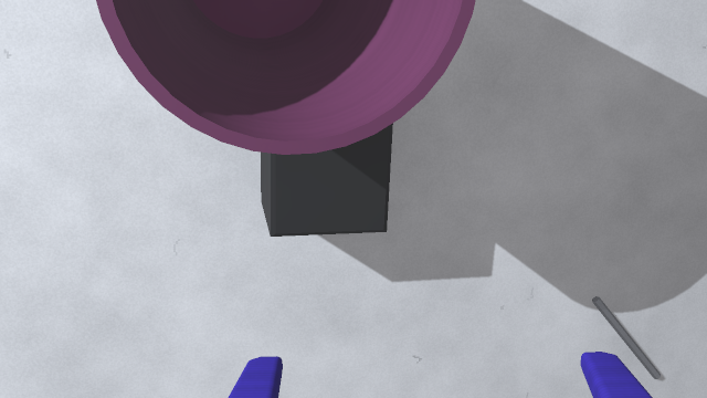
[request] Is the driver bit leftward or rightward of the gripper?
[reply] right
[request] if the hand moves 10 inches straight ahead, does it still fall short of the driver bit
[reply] no
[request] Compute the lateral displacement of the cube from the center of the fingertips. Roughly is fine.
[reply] 1 inch to the left
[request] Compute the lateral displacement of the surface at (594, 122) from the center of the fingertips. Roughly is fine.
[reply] 3 inches to the right
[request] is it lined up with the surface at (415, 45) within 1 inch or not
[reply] no
